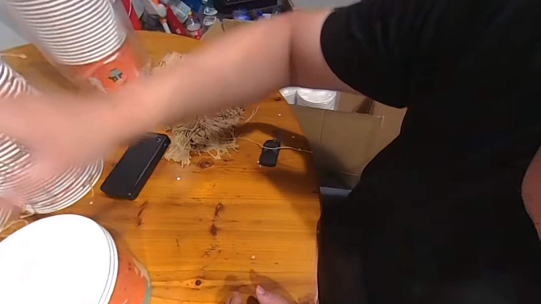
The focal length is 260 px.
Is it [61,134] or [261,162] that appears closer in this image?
[61,134]

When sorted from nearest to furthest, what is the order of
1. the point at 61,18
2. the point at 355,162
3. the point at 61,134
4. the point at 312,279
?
the point at 61,134, the point at 312,279, the point at 61,18, the point at 355,162

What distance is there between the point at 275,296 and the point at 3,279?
316 mm

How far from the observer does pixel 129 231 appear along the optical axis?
0.47m

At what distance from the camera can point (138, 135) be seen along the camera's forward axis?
288 millimetres

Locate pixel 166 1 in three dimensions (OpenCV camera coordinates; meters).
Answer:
(-0.840, -1.215, 2.073)

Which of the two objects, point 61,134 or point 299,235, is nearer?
point 61,134

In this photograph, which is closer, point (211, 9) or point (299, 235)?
point (299, 235)

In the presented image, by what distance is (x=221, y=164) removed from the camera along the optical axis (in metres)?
0.55

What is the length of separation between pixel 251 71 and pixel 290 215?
26.1 cm

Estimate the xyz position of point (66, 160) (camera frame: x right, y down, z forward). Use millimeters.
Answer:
(-201, 8, 253)

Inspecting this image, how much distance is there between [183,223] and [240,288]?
15.8cm

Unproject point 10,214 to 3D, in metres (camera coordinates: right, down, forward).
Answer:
(-0.489, 0.118, 0.482)

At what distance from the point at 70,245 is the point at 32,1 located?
0.46 metres

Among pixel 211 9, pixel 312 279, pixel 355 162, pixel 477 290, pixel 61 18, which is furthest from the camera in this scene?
pixel 211 9

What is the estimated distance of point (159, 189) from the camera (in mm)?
518

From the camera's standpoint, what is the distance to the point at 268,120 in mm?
605

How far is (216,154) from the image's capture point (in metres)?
0.56

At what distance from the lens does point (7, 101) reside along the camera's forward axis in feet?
0.73

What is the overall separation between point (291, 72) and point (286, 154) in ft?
0.69

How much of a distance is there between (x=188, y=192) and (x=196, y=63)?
0.28 meters

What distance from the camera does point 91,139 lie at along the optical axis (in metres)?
0.26

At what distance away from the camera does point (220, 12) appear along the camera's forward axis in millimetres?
1968
